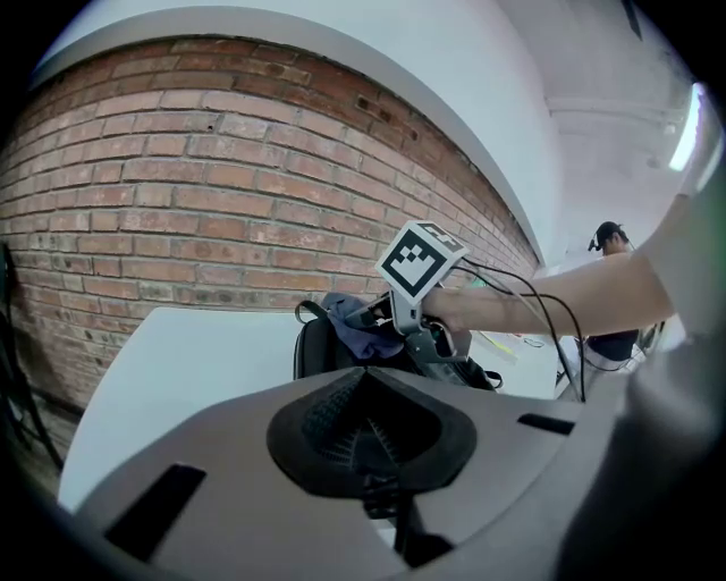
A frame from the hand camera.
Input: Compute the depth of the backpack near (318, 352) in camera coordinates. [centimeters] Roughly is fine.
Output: Close to 21cm.
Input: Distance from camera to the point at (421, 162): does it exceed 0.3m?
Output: Yes.
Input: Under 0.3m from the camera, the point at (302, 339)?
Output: Yes.
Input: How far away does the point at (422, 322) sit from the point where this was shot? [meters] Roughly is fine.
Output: About 0.18m from the camera.
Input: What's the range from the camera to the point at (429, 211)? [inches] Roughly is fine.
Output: 23in.
